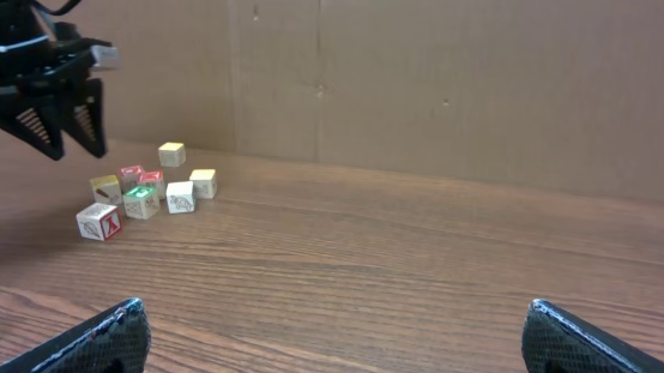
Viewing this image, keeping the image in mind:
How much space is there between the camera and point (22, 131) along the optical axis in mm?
371

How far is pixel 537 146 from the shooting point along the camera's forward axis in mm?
559

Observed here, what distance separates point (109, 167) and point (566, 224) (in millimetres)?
667

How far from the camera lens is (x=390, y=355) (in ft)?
1.017

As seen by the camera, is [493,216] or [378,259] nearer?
[378,259]

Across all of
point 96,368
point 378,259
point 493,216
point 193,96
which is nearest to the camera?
point 96,368

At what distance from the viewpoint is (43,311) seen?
342 millimetres

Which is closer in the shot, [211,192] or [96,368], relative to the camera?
[96,368]

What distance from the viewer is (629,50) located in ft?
1.586

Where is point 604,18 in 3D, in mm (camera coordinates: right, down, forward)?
(341, -210, 476)

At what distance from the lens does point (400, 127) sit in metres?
0.595

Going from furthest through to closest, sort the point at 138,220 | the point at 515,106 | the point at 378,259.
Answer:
the point at 515,106, the point at 138,220, the point at 378,259

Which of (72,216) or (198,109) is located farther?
(198,109)

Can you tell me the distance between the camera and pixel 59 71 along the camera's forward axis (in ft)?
1.107

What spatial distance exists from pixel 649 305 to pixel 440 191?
26.8 centimetres

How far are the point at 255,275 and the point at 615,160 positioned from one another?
51.4cm

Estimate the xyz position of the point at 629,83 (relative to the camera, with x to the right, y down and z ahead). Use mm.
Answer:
(389, -135, 498)

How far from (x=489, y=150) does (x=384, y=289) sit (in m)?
0.312

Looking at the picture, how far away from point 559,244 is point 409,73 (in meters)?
0.297

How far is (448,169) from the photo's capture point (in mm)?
604

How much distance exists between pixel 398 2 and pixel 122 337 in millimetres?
540

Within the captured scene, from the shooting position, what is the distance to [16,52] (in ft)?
1.067

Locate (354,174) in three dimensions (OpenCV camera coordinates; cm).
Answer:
(3.5, -1.9, 61.2)
